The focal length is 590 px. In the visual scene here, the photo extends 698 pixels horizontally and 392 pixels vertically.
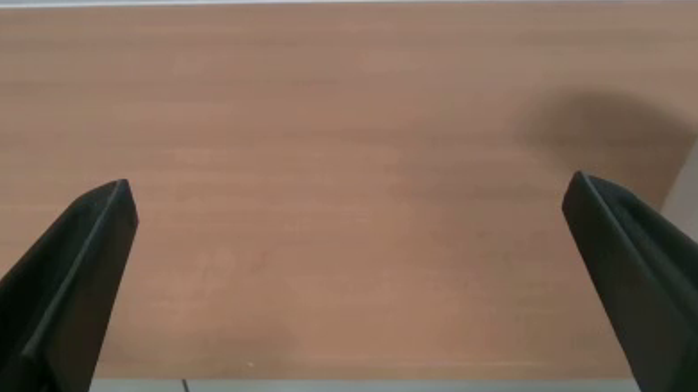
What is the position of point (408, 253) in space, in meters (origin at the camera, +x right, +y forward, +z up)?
(0.045, 0.447, -0.044)

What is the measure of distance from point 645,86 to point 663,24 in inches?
7.54

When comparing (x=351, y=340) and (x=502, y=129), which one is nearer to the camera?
(x=351, y=340)

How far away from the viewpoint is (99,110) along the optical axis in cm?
59.5

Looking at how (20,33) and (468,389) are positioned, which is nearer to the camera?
(468,389)

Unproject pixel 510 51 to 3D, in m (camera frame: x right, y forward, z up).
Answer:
(0.194, 0.723, 0.174)

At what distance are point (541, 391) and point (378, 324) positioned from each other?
11.7 cm

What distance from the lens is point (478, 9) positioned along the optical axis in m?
0.82

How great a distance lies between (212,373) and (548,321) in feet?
0.75

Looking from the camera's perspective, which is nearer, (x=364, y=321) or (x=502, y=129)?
(x=364, y=321)

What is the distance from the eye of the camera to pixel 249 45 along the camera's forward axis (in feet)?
2.35

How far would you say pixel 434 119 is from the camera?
0.59m

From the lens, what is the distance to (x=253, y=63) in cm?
67.9

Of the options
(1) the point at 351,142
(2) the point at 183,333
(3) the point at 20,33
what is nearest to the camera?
(2) the point at 183,333

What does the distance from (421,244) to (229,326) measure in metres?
0.16

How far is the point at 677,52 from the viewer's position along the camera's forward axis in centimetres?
73.0

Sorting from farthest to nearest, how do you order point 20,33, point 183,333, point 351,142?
point 20,33 → point 351,142 → point 183,333

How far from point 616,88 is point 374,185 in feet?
1.06

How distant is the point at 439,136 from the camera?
0.57 m

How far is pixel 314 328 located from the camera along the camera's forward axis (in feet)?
1.28

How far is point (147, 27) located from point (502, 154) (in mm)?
487

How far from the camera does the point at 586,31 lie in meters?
0.77

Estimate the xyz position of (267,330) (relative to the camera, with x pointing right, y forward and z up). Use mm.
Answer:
(-55, 388, -91)
